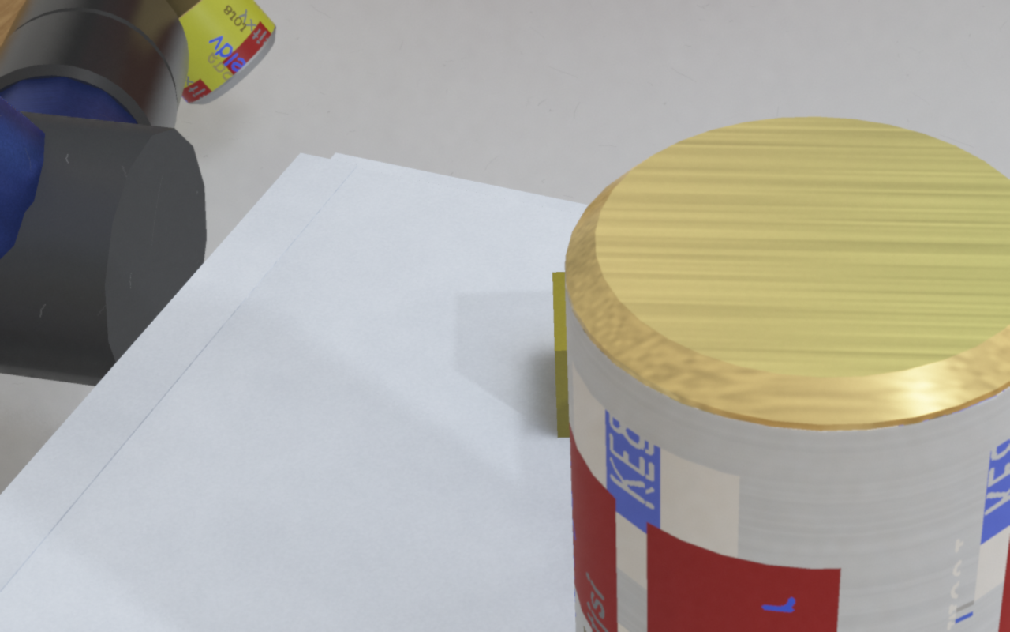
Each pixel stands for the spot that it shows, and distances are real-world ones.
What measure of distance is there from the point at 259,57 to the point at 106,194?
0.348 metres

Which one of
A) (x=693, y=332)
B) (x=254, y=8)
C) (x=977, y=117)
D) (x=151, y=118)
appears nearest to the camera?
(x=693, y=332)

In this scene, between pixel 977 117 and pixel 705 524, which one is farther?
pixel 977 117

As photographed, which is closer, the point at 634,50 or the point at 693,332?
the point at 693,332

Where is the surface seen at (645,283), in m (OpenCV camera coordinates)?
(0.018, -0.004, 0.300)

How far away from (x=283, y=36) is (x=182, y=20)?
0.184m

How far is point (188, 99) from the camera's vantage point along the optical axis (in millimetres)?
1059

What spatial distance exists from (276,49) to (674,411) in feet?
3.069

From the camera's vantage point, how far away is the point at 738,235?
307 millimetres

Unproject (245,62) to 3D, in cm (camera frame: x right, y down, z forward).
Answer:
(-11.4, -11.2, 104.3)

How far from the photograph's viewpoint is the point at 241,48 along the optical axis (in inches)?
41.02

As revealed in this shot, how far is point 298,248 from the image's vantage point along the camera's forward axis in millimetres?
520

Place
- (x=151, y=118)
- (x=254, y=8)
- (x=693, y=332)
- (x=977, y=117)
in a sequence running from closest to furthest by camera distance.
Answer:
(x=693, y=332) < (x=151, y=118) < (x=254, y=8) < (x=977, y=117)

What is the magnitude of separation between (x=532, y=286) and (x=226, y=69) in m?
0.561

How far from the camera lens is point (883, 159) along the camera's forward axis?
0.320 m

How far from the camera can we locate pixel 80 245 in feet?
2.320

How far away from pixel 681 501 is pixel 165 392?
20.5 cm

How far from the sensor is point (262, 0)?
48.98 inches

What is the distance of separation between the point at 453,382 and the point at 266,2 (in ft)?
2.592

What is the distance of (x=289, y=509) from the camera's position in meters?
0.452

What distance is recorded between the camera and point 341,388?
1.577ft

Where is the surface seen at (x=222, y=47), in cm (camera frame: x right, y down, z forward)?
(-12.4, -11.7, 103.9)
